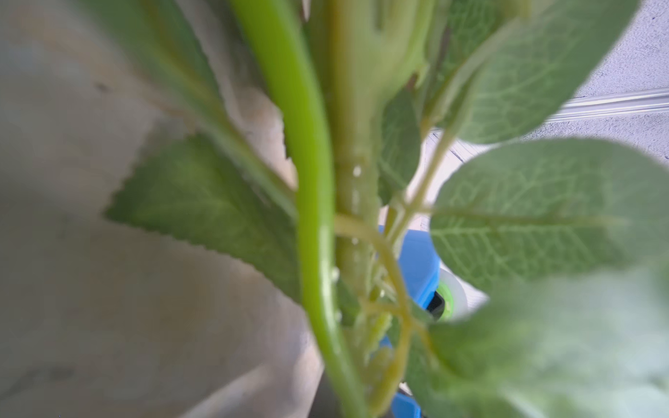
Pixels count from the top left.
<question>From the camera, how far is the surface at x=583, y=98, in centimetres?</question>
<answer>Around 48.5 cm</answer>
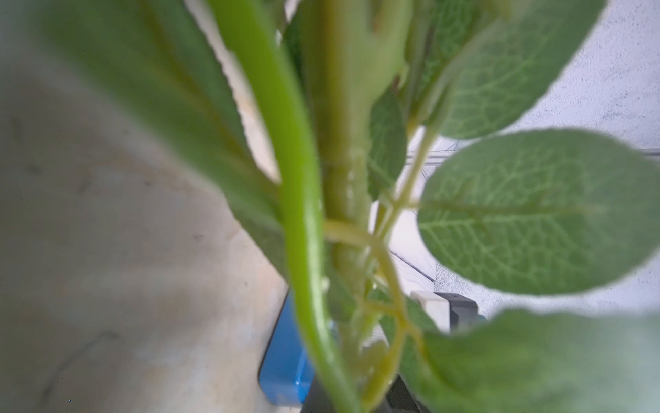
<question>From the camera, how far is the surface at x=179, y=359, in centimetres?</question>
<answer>Around 8.3 cm</answer>
